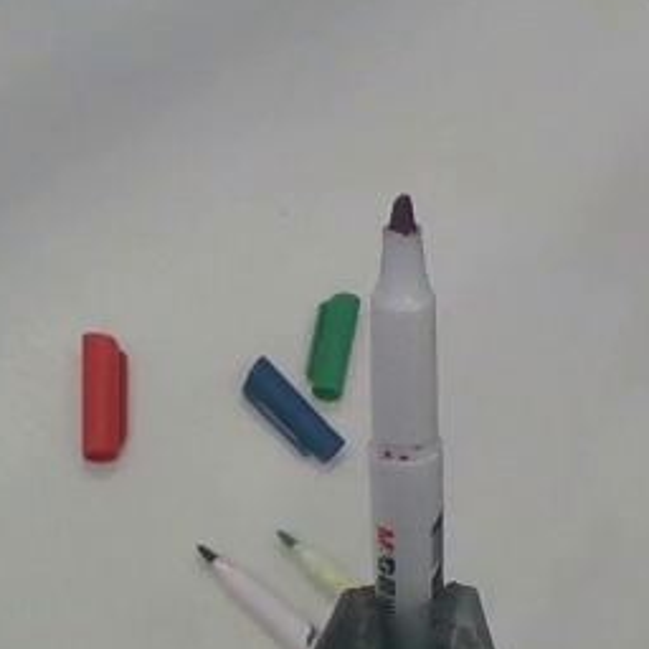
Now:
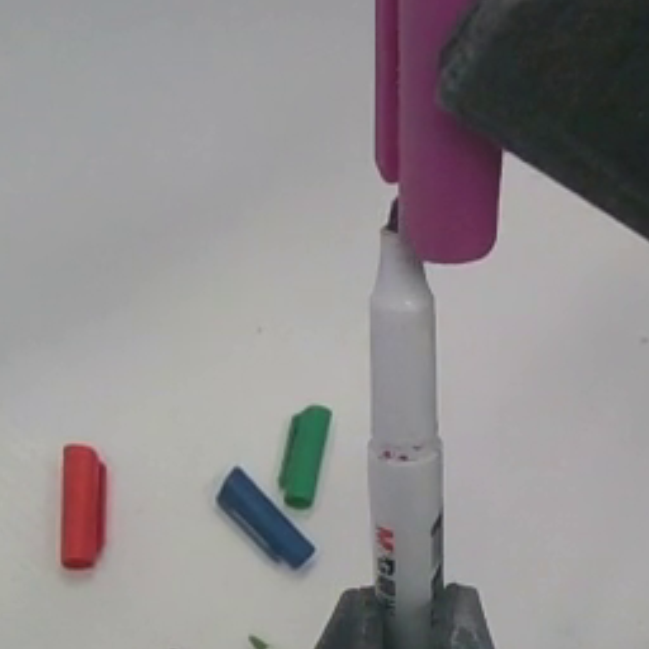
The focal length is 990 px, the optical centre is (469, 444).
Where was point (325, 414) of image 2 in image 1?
[354, 302]
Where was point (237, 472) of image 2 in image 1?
[262, 362]
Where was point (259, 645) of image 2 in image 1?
[288, 540]
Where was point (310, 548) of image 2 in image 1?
[339, 442]
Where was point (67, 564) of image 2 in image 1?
[89, 456]
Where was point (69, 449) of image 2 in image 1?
[88, 338]
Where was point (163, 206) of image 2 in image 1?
[180, 80]
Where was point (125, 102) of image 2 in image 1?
out of view
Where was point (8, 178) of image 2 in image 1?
[16, 50]
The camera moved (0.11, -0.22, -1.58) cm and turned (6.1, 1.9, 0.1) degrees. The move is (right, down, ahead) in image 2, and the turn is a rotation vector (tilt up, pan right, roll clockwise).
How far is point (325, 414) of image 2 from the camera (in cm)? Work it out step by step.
In image 1: (354, 302)
Lens distortion: small
Without the rotation = (354, 302) rotated by (-6.1, -1.9, -0.1) degrees = (322, 408)
Shift in y = 408 - 414 = -6 px, too small to triangulate
Estimated depth ~ 38.1 cm
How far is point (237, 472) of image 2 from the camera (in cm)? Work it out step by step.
In image 1: (262, 362)
Lens distortion: small
Without the rotation = (262, 362) rotated by (-6.1, -1.9, -0.1) degrees = (228, 468)
Shift in x = 228 - 237 = -9 px, too small to triangulate
Estimated depth ~ 35.2 cm
